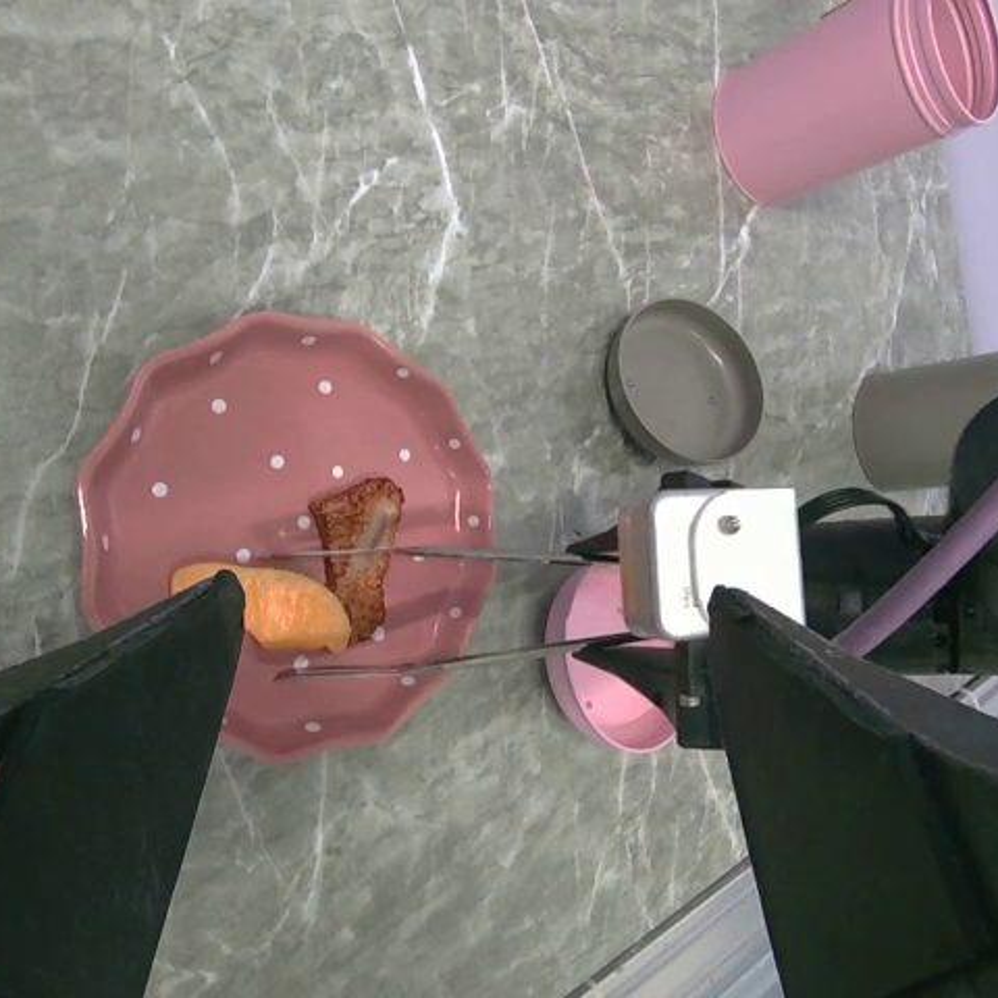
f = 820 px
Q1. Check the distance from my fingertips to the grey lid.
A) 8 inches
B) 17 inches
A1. B)

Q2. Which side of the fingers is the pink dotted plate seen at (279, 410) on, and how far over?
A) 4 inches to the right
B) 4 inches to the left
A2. B)

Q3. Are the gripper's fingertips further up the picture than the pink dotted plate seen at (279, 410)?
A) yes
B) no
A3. B)

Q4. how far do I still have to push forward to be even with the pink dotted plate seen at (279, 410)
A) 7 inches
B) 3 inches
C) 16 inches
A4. A)

